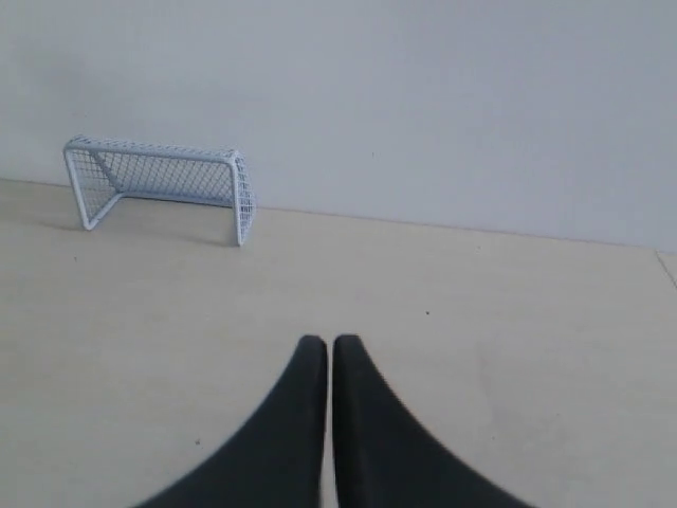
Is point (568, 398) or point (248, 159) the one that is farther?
point (248, 159)

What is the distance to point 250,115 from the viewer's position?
640mm

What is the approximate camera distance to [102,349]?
1.685ft

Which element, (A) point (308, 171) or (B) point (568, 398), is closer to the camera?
(B) point (568, 398)

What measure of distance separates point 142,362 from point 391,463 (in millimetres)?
485

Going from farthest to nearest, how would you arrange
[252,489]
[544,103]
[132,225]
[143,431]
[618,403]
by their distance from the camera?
[132,225] > [544,103] > [618,403] > [143,431] > [252,489]

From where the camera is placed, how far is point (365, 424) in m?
0.079

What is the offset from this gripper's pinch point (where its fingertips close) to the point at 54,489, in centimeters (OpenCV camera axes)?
(-21.6, 16.6, 28.4)

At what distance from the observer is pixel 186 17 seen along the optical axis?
575 millimetres

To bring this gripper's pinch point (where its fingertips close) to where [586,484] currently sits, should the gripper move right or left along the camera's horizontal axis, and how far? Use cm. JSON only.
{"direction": "right", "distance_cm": 20.4}

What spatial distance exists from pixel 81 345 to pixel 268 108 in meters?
0.330

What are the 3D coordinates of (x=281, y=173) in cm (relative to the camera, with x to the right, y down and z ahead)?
(-7.2, -7.8, 68.7)

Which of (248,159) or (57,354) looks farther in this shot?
(248,159)

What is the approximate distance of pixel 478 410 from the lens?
1.574 feet

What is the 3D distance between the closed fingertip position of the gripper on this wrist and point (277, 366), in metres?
0.403

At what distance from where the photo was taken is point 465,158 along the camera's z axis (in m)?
0.639

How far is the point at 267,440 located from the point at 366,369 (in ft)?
0.093

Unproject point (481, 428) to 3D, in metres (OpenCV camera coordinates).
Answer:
(0.129, 0.174, 0.465)

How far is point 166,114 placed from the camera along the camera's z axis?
0.654m

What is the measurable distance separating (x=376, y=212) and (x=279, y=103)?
0.195 m

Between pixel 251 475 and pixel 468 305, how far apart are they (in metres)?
0.550

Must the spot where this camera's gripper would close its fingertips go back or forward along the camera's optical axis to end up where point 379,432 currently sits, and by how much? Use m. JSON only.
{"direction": "back", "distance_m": 0.043}

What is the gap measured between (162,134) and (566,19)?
486 millimetres

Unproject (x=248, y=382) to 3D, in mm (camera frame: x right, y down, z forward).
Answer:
(-83, 141, 491)

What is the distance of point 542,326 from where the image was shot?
569 millimetres

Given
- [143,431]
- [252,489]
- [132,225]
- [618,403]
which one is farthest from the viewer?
[132,225]

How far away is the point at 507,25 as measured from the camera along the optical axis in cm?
53.8
